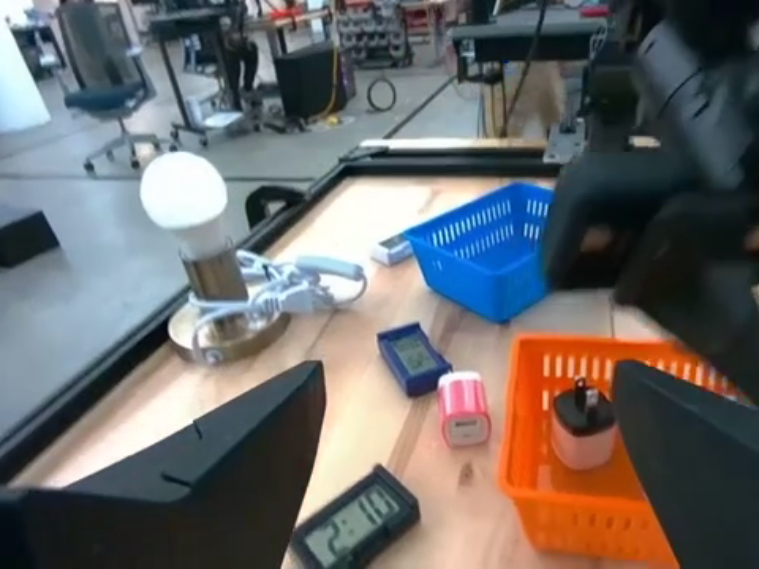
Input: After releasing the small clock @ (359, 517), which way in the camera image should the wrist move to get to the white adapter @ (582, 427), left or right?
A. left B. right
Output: B.
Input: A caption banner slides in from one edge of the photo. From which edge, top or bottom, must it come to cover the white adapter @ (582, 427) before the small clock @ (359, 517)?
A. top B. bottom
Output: A.
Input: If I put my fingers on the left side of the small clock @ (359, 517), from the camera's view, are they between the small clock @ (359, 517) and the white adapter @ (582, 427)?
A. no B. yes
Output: A.
